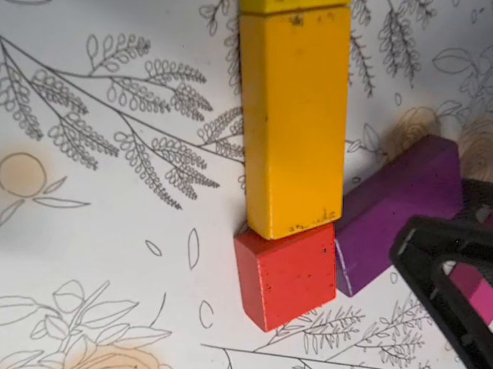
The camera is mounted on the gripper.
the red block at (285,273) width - 0.03 metres
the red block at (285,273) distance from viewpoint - 0.16 metres
